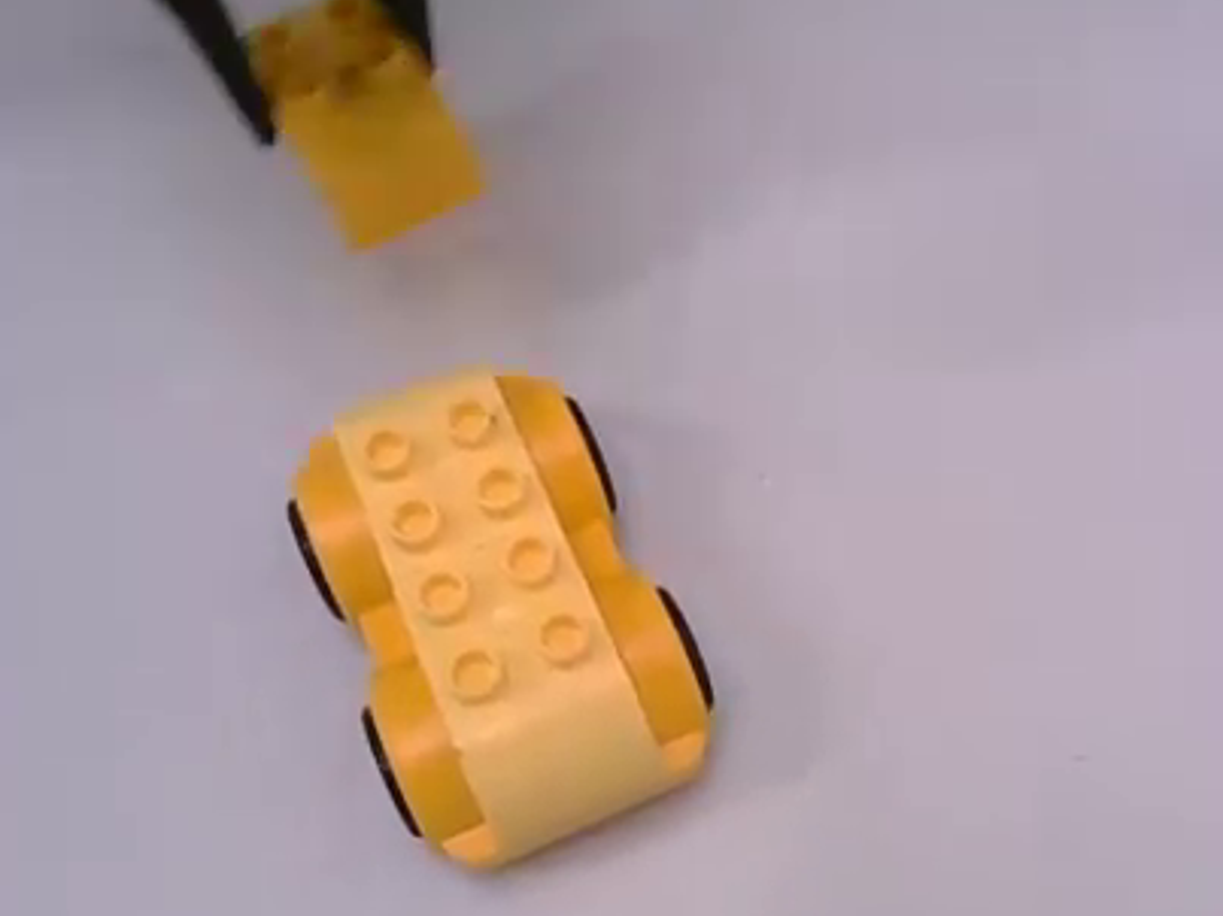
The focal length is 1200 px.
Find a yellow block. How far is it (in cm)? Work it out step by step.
Position in the image: (365, 116)
Opposite edges: (294, 151), (430, 78)
Size in pixels = sqrt((430 - 294)^2 + (151 - 78)^2) = 154 px
Physical size: about 3.2 cm
Depth = focal length * physical size / size in pixels = 1200 * 3.2 / 154 = 24.9 cm
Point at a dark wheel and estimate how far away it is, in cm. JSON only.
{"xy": [298, 526], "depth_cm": 22.3}
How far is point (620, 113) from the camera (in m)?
0.306
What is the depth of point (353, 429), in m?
0.220
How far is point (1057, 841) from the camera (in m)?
0.231
